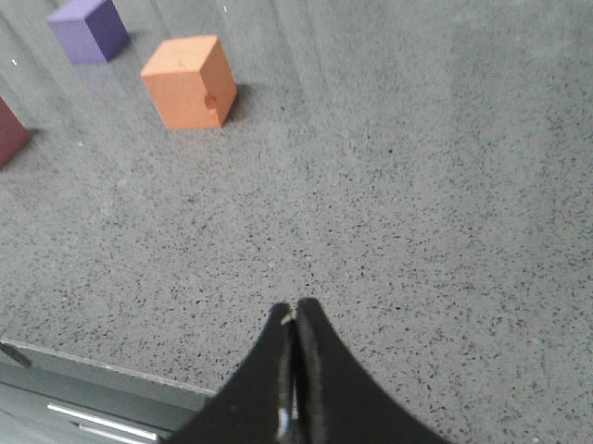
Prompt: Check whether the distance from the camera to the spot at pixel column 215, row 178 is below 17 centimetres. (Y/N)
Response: N

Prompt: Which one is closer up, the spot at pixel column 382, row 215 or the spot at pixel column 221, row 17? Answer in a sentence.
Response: Between the spot at pixel column 382, row 215 and the spot at pixel column 221, row 17, the lens is nearest to the spot at pixel column 382, row 215.

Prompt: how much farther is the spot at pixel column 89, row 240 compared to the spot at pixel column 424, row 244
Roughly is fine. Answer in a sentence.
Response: The distance from the camera to the spot at pixel column 89, row 240 exceeds that to the spot at pixel column 424, row 244 by 7 centimetres.

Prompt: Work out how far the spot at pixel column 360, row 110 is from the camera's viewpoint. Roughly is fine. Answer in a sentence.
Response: From the viewpoint of this photo, the spot at pixel column 360, row 110 is 42 centimetres away.

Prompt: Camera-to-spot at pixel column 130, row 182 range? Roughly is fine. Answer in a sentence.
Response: Looking through the camera, the spot at pixel column 130, row 182 is about 41 centimetres away.

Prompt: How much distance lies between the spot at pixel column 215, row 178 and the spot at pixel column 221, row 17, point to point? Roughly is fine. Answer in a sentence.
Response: Measured in 3D, the distance from the spot at pixel column 215, row 178 to the spot at pixel column 221, row 17 is 33 centimetres.

